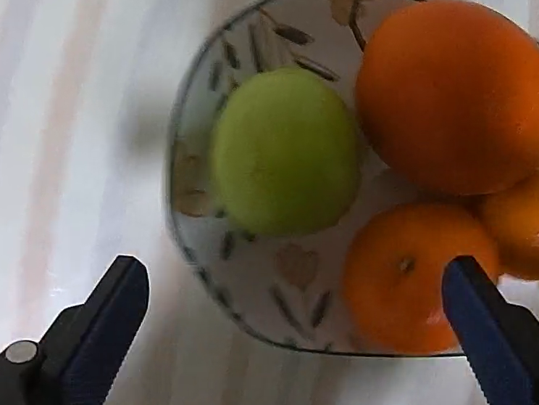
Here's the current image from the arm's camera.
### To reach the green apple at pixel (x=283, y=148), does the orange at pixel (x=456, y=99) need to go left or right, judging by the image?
left

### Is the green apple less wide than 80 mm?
yes

